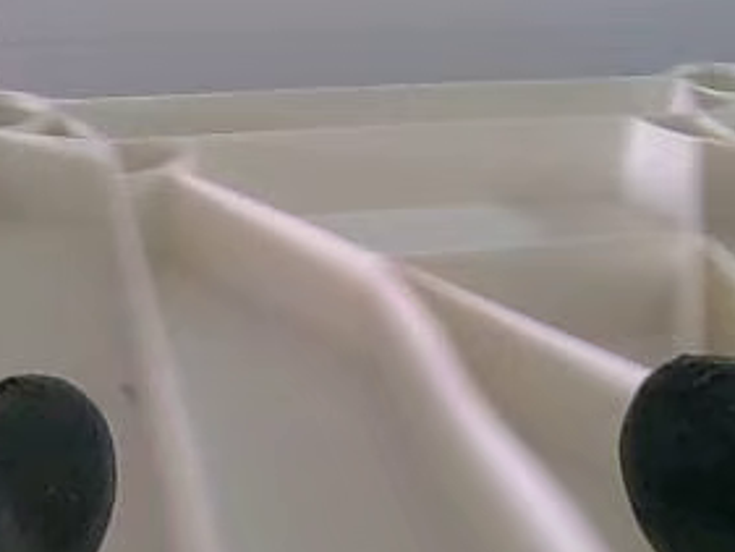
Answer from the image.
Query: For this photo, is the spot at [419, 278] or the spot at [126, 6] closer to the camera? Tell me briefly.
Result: Closer: the spot at [419, 278]
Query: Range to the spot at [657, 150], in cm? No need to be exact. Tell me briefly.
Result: Looks like 41 cm.
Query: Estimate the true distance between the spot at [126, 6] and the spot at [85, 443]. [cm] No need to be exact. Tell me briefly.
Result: About 43 cm, straight-line.
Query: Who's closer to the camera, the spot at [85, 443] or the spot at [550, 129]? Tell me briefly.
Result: The spot at [85, 443], I think.
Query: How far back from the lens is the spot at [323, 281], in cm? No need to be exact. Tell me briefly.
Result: 30 cm.
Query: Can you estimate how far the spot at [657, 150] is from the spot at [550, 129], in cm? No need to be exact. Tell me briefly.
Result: About 4 cm.
